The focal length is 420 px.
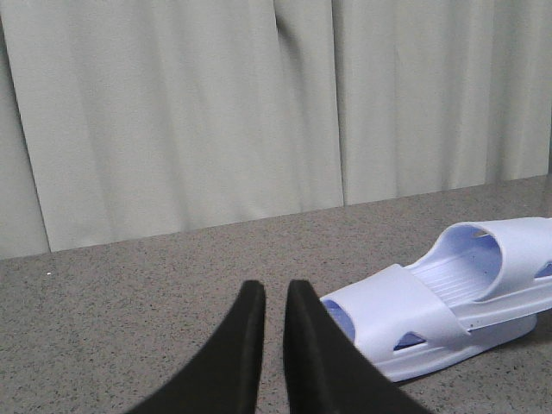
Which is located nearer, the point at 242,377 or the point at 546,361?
the point at 242,377

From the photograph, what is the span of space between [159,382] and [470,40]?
61.9 cm

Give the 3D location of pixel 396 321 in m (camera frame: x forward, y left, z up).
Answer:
(0.326, -0.091, -0.100)

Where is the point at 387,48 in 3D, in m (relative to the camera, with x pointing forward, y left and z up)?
(0.619, -0.161, 0.205)

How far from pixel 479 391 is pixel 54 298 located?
0.436 m

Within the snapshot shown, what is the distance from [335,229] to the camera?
1.994 feet

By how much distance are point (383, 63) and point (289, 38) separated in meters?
0.144

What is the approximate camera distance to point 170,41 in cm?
55.3

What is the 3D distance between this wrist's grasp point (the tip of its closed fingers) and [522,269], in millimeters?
277

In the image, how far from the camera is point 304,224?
62.8cm

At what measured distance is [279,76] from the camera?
1.942ft

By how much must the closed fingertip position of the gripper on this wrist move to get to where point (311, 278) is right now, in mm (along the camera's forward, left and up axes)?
(377, -41, -69)

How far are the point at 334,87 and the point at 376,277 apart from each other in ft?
1.051

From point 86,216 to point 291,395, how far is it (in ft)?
1.810

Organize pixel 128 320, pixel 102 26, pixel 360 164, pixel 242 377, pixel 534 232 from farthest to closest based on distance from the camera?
pixel 360 164
pixel 102 26
pixel 128 320
pixel 534 232
pixel 242 377

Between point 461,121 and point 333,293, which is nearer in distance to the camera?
point 333,293

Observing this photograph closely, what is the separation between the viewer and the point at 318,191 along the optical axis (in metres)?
0.664

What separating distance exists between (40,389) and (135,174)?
11.48 inches

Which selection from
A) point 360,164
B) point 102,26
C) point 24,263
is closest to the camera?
point 102,26

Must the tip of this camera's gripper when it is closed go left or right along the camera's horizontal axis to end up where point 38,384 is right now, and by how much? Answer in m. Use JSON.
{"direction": "left", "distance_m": 0.202}

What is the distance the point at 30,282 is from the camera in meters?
0.520

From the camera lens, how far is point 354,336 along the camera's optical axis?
0.332m

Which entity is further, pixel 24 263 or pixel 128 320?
pixel 24 263

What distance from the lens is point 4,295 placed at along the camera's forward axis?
1.631ft

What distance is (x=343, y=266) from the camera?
51.6 cm

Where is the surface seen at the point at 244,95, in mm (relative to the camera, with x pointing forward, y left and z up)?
(590, 44, 131)

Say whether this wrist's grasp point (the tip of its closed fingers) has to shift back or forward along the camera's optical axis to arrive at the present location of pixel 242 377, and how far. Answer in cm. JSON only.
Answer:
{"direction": "back", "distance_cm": 4.7}
